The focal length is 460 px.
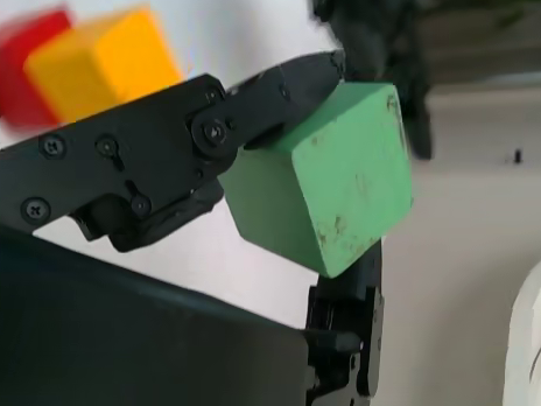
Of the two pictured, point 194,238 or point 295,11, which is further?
point 295,11

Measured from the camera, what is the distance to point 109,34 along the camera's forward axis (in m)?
0.228

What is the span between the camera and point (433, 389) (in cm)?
98.7

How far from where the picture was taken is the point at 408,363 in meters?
1.044

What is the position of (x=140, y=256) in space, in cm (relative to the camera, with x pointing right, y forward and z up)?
(-10.6, 37.3, -4.3)

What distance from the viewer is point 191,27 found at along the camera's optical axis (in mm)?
404

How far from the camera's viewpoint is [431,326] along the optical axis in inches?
43.43

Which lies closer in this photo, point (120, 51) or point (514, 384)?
point (120, 51)

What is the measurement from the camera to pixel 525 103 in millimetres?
1846

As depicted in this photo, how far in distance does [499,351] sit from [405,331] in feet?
0.689

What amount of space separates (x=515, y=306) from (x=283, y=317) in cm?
53.1

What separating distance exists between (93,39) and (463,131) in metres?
1.767

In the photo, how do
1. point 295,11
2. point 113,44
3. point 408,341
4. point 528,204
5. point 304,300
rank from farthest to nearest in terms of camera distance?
1. point 528,204
2. point 408,341
3. point 304,300
4. point 295,11
5. point 113,44

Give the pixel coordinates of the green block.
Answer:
[322, 175]

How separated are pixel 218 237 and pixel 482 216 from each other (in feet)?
3.672

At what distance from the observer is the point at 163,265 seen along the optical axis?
397 millimetres

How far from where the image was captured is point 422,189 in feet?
5.006

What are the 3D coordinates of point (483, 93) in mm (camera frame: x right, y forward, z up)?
(917, 1979, 470)

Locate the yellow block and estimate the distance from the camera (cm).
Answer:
(102, 60), 22.4 cm
